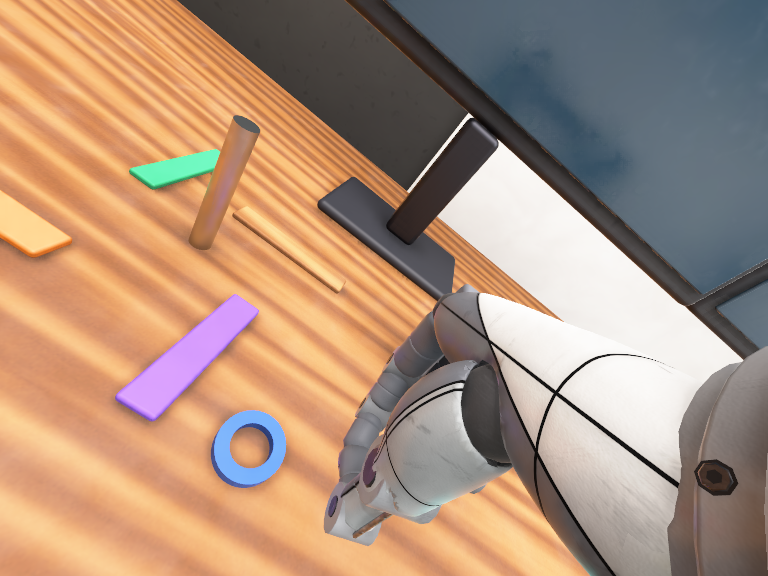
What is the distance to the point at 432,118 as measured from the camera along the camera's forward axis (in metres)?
1.778

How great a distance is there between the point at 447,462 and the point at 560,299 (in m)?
2.252

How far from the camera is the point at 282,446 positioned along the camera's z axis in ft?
0.830

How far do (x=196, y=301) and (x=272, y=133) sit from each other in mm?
434

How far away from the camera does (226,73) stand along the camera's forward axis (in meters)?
0.659

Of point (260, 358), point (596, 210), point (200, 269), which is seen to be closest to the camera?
point (260, 358)

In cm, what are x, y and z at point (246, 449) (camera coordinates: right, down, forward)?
(-10.3, 12.1, 24.4)

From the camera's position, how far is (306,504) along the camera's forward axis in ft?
0.802

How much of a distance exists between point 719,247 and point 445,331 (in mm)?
596

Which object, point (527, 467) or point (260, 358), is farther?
point (260, 358)

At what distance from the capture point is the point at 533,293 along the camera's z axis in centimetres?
207.3

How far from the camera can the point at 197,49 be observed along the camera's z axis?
651 mm

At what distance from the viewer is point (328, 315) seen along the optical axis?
15.25 inches

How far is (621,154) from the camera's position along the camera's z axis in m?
0.447

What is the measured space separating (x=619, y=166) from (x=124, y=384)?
0.604m

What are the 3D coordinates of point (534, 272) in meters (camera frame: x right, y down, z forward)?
(0.922, -0.095, 2.002)

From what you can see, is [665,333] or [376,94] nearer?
[376,94]

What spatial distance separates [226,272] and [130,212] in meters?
0.103

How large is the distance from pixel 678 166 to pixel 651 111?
8.6cm

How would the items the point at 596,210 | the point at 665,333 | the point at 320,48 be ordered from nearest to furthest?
the point at 596,210 < the point at 320,48 < the point at 665,333

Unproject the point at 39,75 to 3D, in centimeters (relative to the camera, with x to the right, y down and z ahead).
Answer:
(-38.0, -23.4, 36.0)

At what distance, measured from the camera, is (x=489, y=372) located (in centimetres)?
8.4

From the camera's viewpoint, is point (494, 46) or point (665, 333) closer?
point (494, 46)
